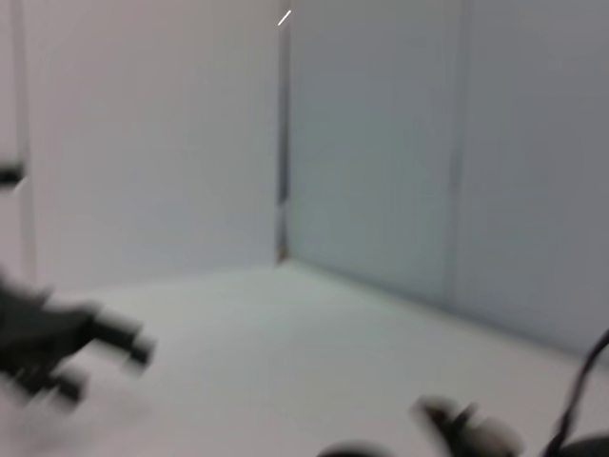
1. Please report the distance between the lens and the spot at [551, 19].
approximately 0.576 meters
2. What is the direct line distance between the spot at [279, 289] and the spot at [97, 39]?
approximately 0.447 meters
3. I'd like to know the distance between the spot at [313, 318] and the spot at [551, 19].
approximately 0.444 meters
4. Where along the depth axis is the spot at [279, 289], counting from the camera?
approximately 0.913 meters
